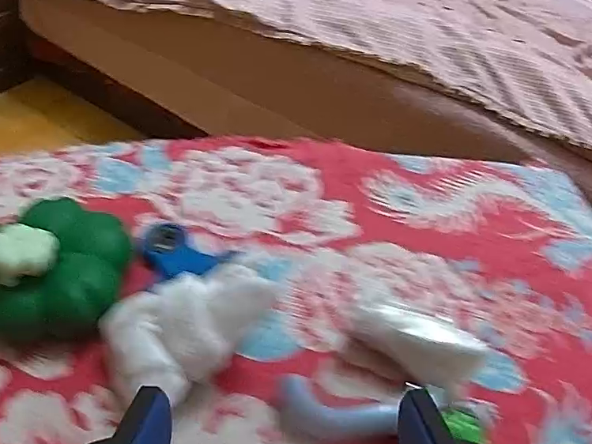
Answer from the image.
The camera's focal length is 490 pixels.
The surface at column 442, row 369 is 22 mm above the table.
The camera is 202 mm above the table.
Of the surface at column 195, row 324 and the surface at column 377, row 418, the surface at column 377, row 418 is lower.
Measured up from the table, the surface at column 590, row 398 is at 0 mm.
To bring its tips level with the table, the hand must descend 83 mm.
